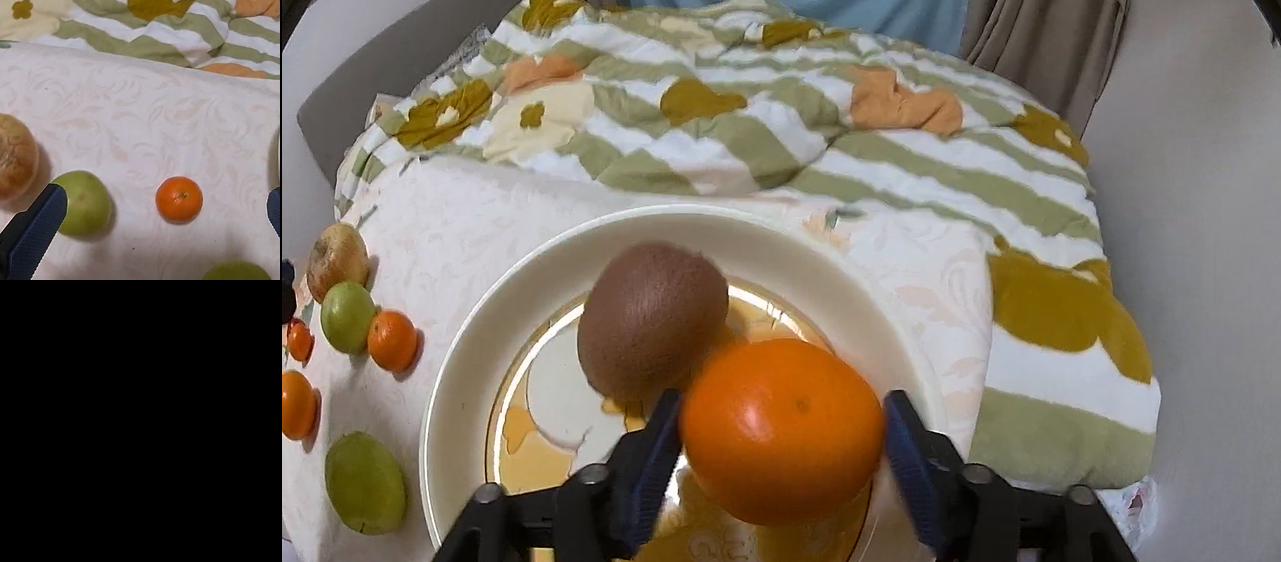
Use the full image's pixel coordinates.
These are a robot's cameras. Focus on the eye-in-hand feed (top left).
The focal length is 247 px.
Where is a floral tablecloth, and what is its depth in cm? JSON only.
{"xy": [129, 120], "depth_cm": 23.8}
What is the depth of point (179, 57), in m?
0.49
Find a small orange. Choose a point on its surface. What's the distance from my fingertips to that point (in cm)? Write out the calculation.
Where the fingertips would meet: pixel (168, 182), depth: about 13.1 cm
Small orange: pixel (178, 199), depth: about 17.6 cm
Forward = object depth - fingertip depth = 17.6 - 13.1 = 4.5 cm
Right of the fingertips: about 0.8 cm
Down from the fingertips: about 2.5 cm
Total distance = sqrt(forward^2 + right^2 + down^2) = sqrt(4.5^2 + 0.8^2 + 2.5^2) = 5.2 cm
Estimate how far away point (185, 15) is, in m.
0.53
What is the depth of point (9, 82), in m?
0.24
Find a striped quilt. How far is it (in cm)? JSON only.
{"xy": [129, 5], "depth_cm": 58.9}
